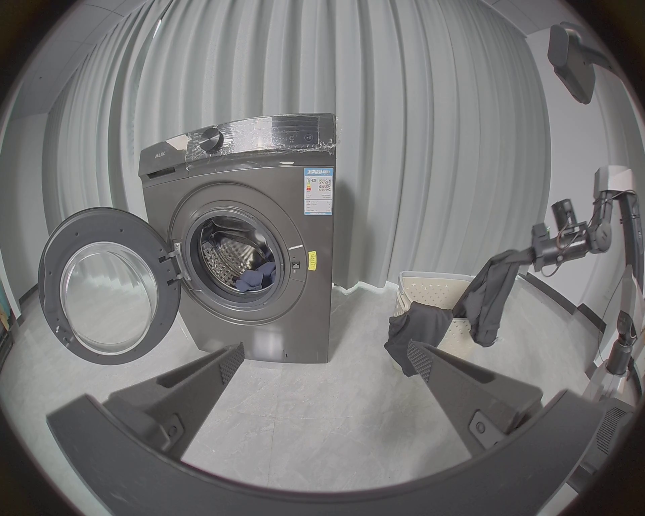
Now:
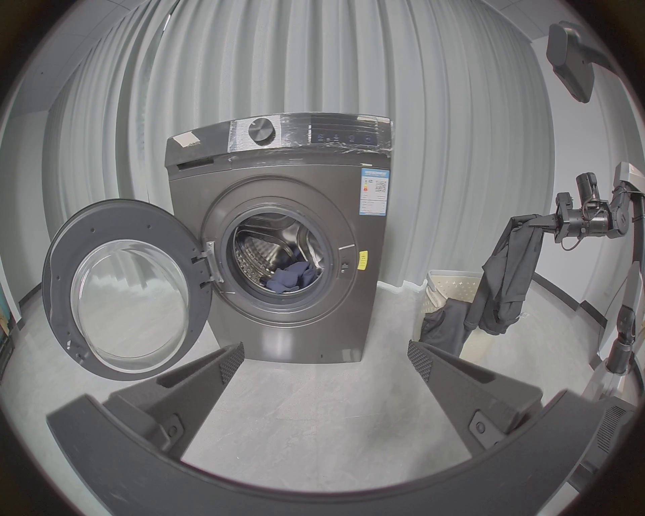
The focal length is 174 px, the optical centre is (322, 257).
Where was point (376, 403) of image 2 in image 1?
[338, 406]
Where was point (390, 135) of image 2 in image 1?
[334, 131]
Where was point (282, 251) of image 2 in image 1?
[256, 252]
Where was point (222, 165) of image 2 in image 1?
[182, 174]
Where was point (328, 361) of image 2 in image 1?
[295, 361]
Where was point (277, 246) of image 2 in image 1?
[251, 247]
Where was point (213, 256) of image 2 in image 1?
[181, 256]
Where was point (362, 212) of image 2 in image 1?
[307, 212]
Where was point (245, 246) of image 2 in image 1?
[221, 246]
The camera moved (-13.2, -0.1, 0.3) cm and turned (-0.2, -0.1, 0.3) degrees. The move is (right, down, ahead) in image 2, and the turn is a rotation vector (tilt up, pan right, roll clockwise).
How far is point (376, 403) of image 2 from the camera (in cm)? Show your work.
Match in image 1: (338, 406)
Lens distortion: too large to triangulate
Depth ≈ 49.0 cm
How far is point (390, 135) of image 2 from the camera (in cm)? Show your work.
Match in image 1: (334, 131)
Lens distortion: too large to triangulate
Depth ≈ 32.9 cm
